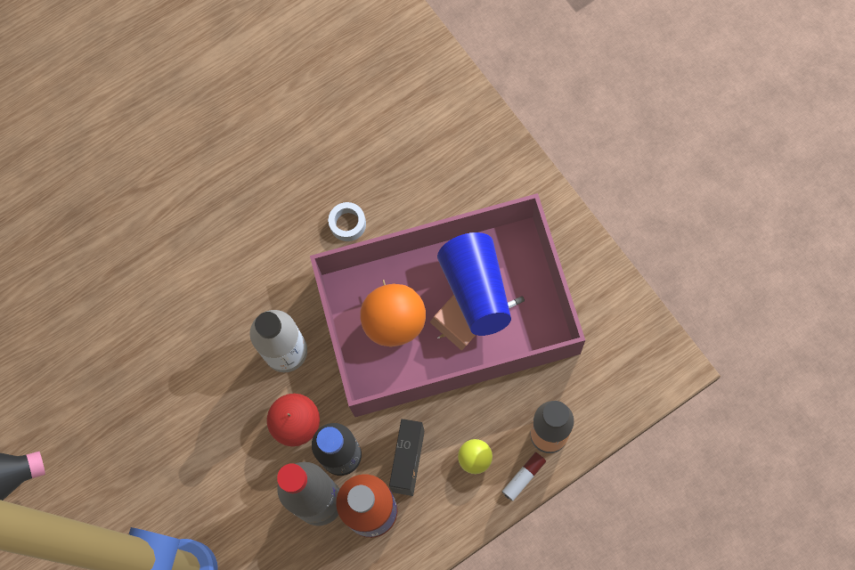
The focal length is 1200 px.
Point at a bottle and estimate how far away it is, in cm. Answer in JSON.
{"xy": [308, 492], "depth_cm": 132.1}
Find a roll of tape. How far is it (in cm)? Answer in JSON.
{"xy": [342, 210], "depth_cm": 159.1}
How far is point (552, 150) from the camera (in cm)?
262.9
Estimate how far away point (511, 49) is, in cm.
270.3
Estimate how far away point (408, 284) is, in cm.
156.9
